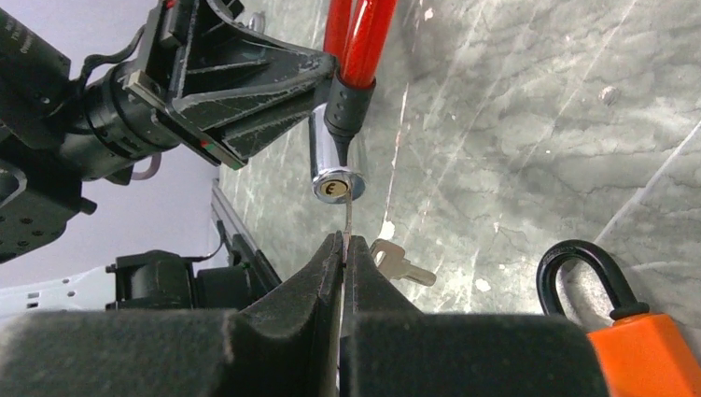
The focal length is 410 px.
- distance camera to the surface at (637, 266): 127 millimeters.
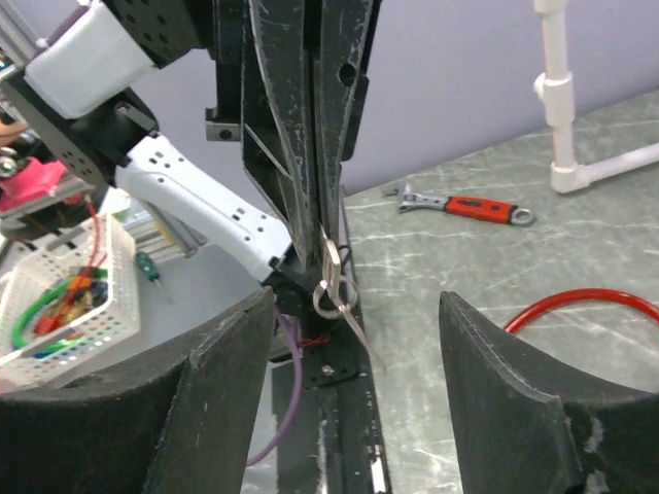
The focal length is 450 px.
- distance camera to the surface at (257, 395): 129 millimeters.
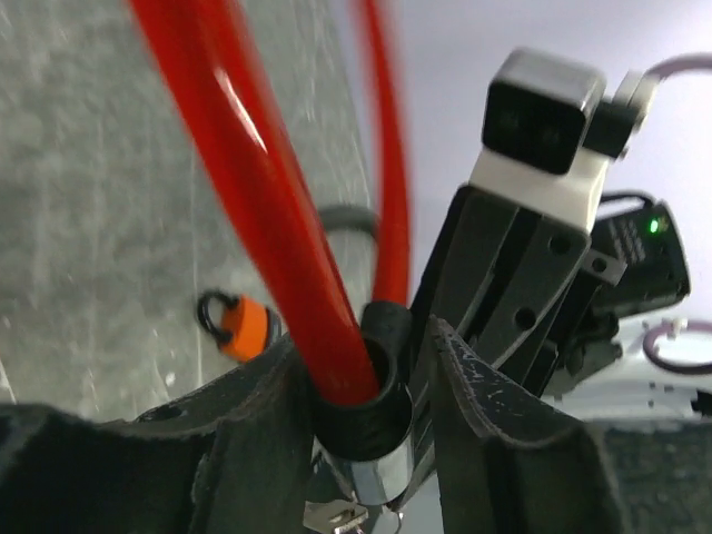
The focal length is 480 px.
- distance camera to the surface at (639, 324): 336 millimeters.
